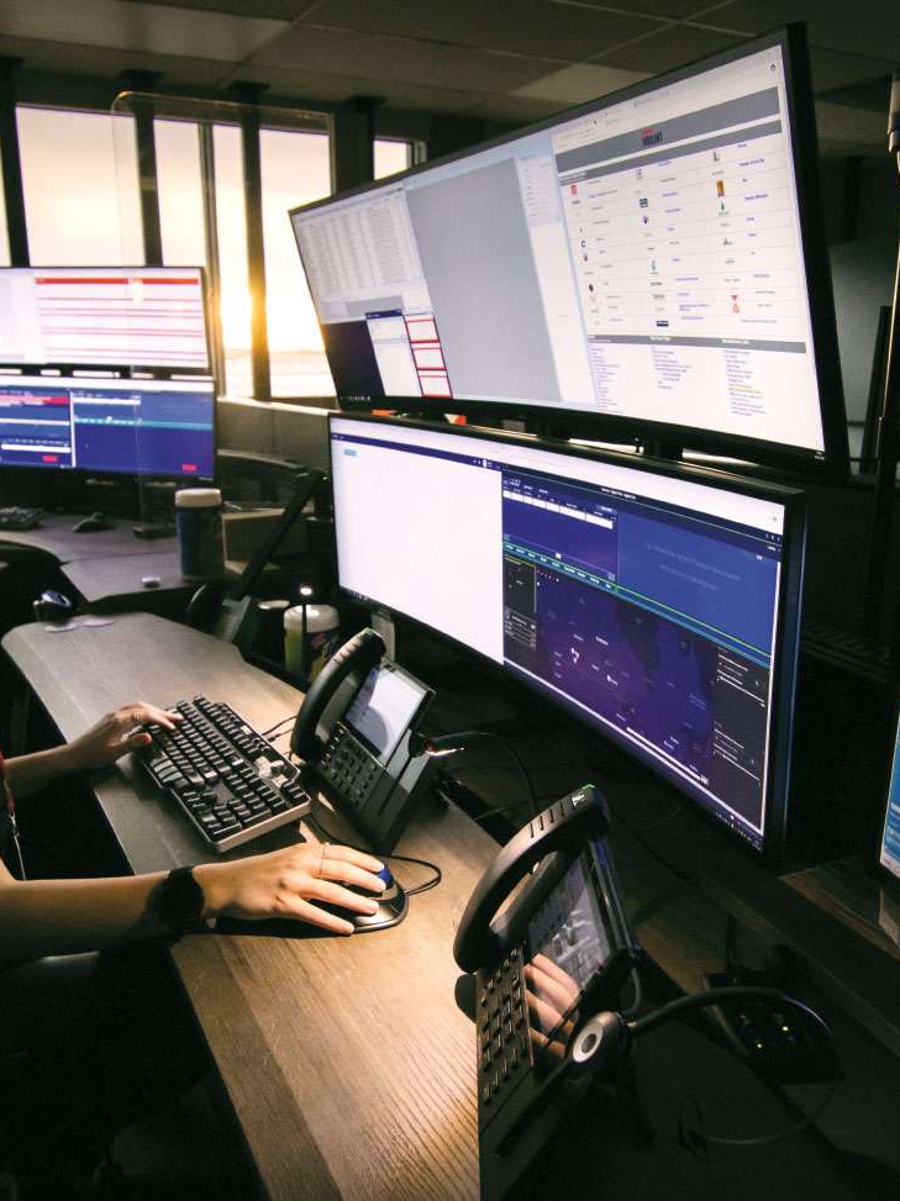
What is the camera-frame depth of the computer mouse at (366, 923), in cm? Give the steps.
Edges: (319, 907), (390, 870)
Real span across the line of sight ≈ 8.9 cm
Span in the image = sqrt((390 - 319)^2 + (907 - 870)^2) = 80 px
Focal length ≈ 950 px
Distance from the camera = focal length * real span / span in the image = 950 * 8.9 / 80 = 105.7 cm
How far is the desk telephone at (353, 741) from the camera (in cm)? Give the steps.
Edges: (314, 678), (421, 795)
Real span across the line of sight ≈ 21.1 cm
Span in the image = sqrt((421 - 314)^2 + (795 - 678)^2) = 159 px
Distance from the camera = focal length * real span / span in the image = 950 * 21.1 / 159 = 126.1 cm
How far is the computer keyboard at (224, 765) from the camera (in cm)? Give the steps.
Edges: (176, 704), (283, 828)
Real span across the line of sight ≈ 22.9 cm
Span in the image = sqrt((283 - 176)^2 + (828 - 704)^2) = 164 px
Distance from the camera = focal length * real span / span in the image = 950 * 22.9 / 164 = 132.7 cm
